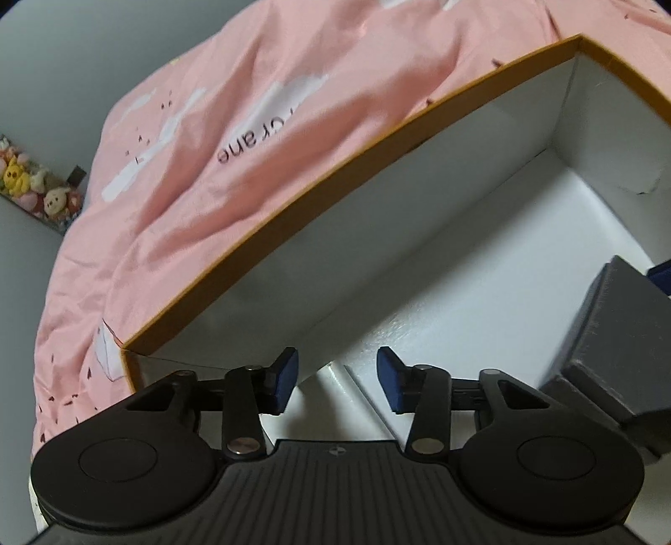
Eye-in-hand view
The distance between the lens and pixel (266, 149) is 0.247 m.
A straight line from pixel (217, 406) to pixel (154, 67) would be 1.772 m long.
The depth at pixel (154, 67) is 1.117 m.
Seen from the camera, pixel (217, 406) lies at a depth of 0.093 m.
